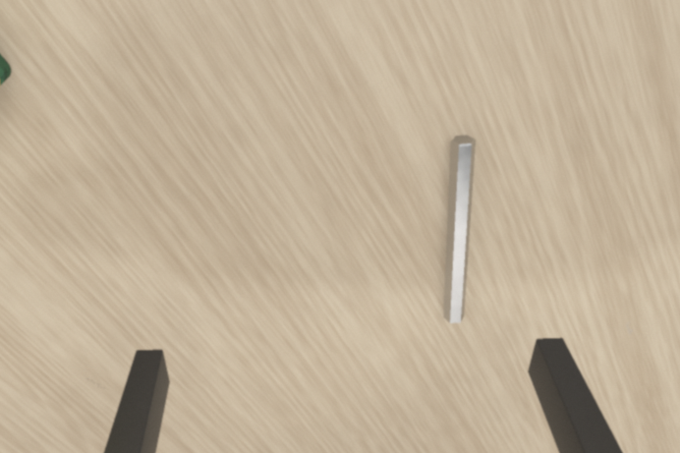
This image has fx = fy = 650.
Compute the depth of the driver bit in camera coordinates.
That's 7.0 inches.
Which way is the driver bit from the fingertips, left or right, and how far?
Just about 1.2 inches to the right.
What distance is point <280, 204> from the camera at?
I'd say 7.1 inches.
Find the left/right offset of point <432, 204> relative to the tips of the gripper.
Something like 1.0 inches to the right.
Measured only along the gripper's pointing direction, how far away from the fingertips is point <432, 204>?
1.4 inches more.
Sideways, where's point <280, 204> compared to the fingertips?
About 0.7 inches to the left.
Left or right: which way must the jaws travel to line up with point <451, 234>?
Right, no doubt.
